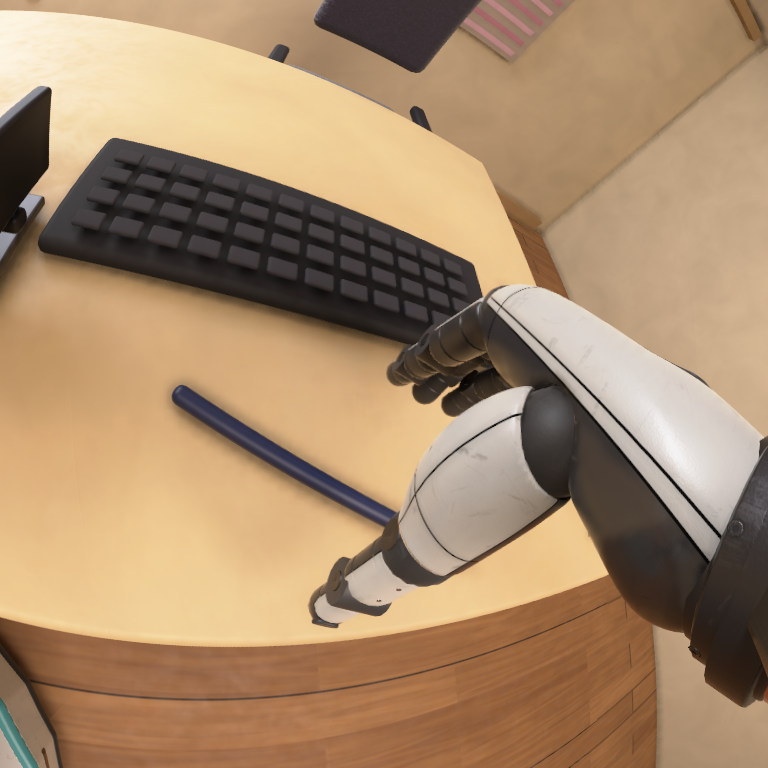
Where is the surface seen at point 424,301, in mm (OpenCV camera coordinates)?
(41, -84, 398)

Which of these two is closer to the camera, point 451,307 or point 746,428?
point 746,428

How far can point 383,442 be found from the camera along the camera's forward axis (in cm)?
31.6

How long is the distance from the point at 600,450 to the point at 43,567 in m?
0.264

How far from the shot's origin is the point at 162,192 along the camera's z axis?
11.05 inches

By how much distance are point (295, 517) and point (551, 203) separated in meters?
3.225

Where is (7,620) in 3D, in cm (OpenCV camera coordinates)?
(-81.5, 51.2, 47.1)

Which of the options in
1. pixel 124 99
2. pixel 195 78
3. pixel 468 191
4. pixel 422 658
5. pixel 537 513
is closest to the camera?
pixel 537 513

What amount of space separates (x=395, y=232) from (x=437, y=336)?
26.5 cm

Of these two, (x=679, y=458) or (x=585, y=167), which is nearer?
(x=679, y=458)

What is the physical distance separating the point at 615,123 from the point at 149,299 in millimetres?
3079

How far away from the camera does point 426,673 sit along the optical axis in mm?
943

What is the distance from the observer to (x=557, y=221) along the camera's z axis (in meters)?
2.880

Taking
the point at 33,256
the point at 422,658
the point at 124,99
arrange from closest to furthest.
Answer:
the point at 33,256 < the point at 124,99 < the point at 422,658

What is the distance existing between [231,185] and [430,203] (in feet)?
1.078

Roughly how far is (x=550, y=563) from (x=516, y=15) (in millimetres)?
2510

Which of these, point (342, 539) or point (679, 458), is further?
point (342, 539)

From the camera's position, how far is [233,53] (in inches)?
19.61

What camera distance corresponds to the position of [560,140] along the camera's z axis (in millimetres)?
2221

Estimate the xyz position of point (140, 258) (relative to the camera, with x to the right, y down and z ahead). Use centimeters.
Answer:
(-18.0, -9.3, 24.7)

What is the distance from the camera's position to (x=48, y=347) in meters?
0.199

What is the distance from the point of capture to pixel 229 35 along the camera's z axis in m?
1.475

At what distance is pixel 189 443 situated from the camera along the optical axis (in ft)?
0.765
